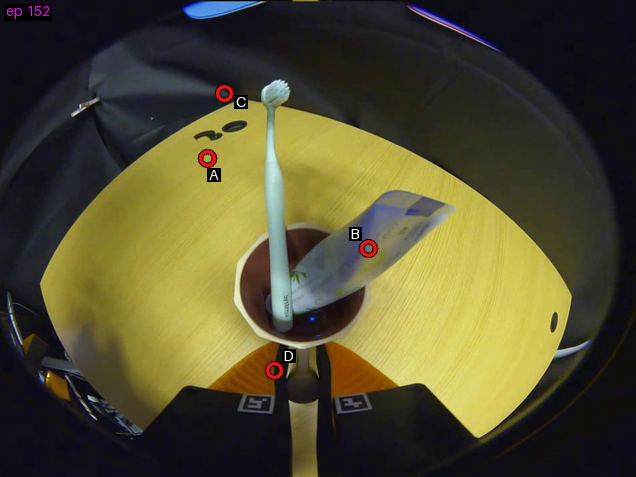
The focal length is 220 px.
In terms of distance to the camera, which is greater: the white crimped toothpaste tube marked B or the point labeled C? point labeled C
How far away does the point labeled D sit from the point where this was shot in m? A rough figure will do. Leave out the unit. 0.09
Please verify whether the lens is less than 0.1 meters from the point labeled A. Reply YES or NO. NO.
